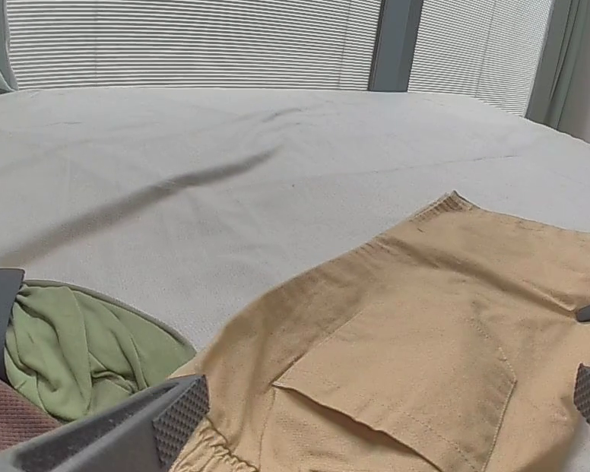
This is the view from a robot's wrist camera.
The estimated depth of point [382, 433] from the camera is 17.4 centimeters.
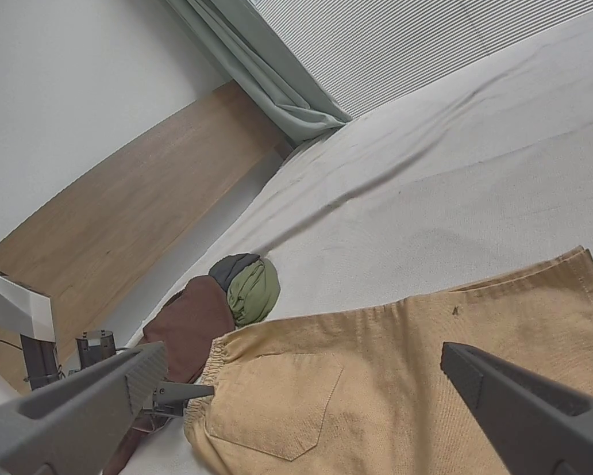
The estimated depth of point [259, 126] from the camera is 135.6 centimeters.
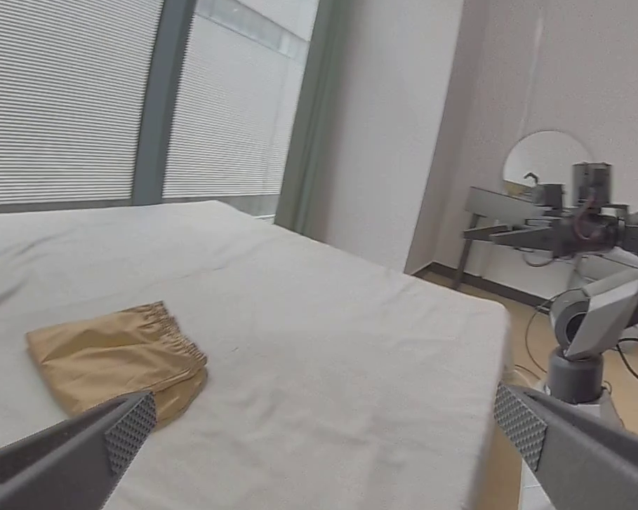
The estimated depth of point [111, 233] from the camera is 107.1 centimeters.
